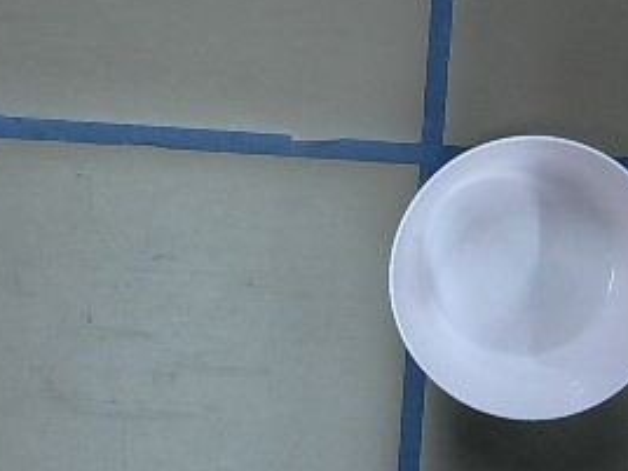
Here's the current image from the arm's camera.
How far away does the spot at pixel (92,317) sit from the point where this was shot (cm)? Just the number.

52.4

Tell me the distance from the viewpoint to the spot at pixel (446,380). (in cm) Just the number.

48.0

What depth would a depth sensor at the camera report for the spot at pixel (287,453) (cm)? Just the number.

52.6

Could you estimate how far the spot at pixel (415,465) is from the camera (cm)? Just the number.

52.2

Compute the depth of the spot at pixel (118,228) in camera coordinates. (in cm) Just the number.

51.7

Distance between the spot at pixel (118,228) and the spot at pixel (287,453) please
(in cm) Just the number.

13.1

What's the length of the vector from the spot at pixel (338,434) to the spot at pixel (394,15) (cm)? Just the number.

19.6

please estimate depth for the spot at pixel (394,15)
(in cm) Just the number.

49.1

